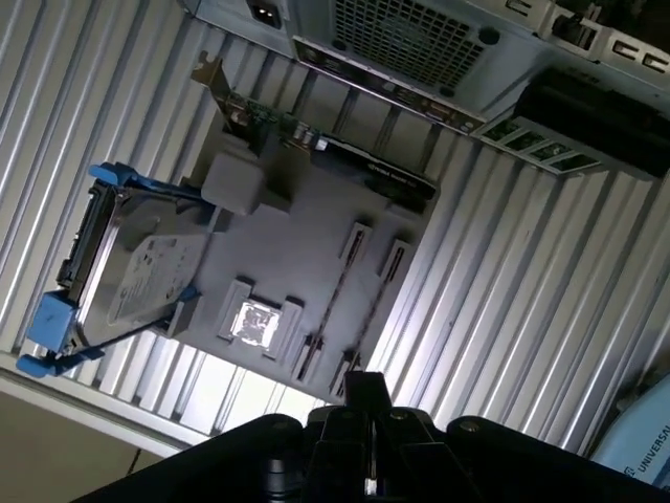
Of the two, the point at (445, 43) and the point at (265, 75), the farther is the point at (265, 75).
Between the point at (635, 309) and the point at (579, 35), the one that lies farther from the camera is the point at (635, 309).
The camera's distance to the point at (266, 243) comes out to 35.9 cm.
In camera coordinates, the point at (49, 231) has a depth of 36.7 cm.
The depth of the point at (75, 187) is 36.4 cm.
